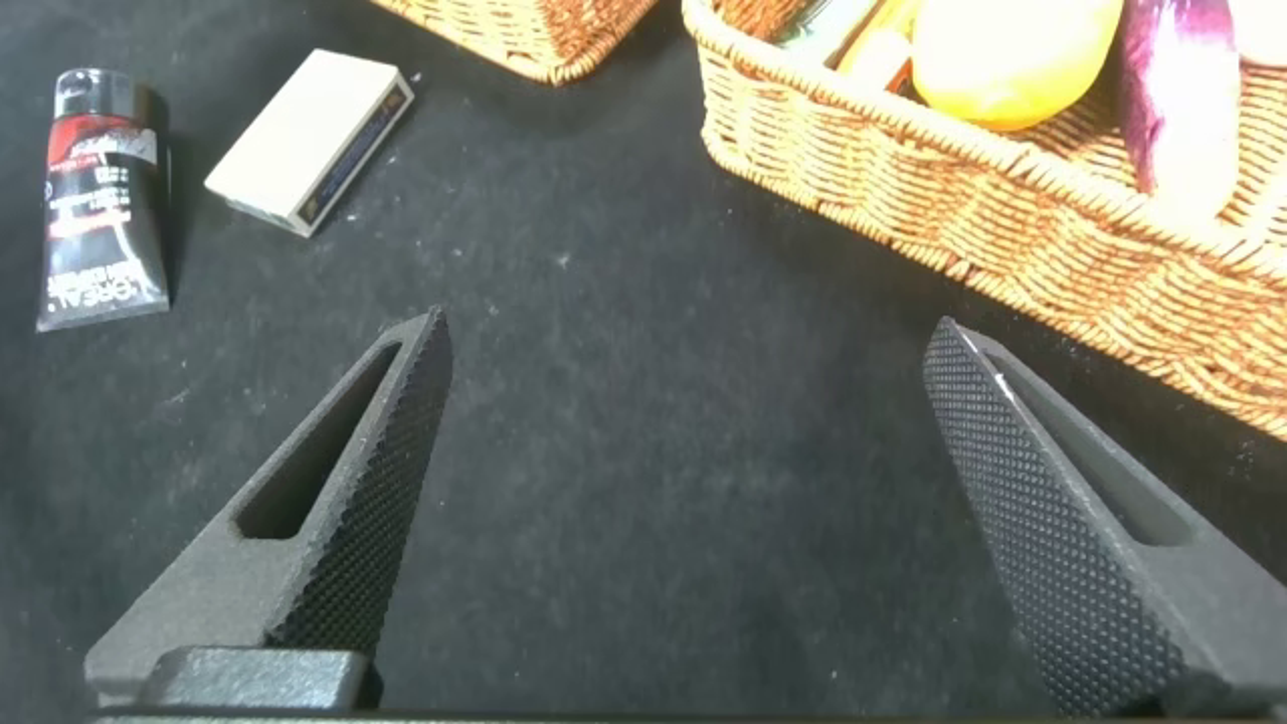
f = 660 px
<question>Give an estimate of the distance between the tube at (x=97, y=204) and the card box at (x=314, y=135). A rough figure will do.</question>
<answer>About 0.11 meters, straight-line.</answer>
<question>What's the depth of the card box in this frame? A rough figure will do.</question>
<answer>The camera is 0.32 meters from the card box.</answer>
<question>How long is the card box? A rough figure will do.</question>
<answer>It's 0.10 meters long.</answer>
